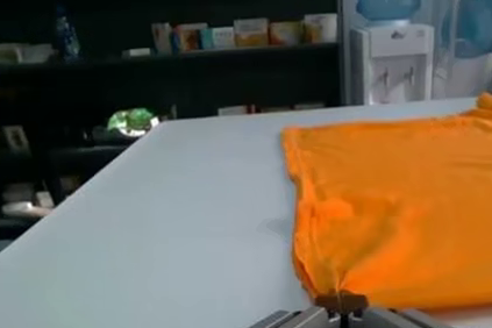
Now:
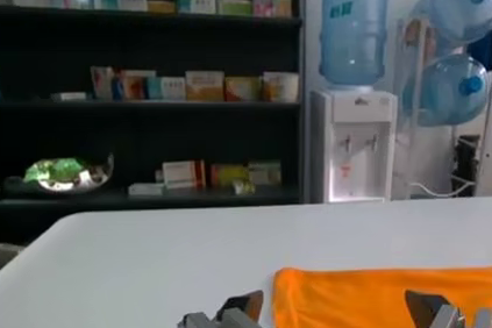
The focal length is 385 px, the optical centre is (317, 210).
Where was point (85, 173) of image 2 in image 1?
[155, 120]
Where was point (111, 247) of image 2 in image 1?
[194, 137]
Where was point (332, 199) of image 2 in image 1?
hidden
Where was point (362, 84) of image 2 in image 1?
[398, 18]
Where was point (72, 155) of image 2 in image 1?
[142, 105]
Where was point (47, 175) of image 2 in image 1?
[124, 123]
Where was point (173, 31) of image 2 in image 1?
out of view
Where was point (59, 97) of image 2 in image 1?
[129, 53]
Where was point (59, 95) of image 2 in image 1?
[129, 52]
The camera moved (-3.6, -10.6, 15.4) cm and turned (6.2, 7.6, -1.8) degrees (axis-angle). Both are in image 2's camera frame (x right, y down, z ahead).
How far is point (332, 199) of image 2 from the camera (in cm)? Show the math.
In image 1: hidden, so can't triangulate
Depth by eye ≈ 158.4 cm
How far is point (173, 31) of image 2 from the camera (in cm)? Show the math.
In image 1: out of view, so can't triangulate
Depth by eye ≈ 156.0 cm
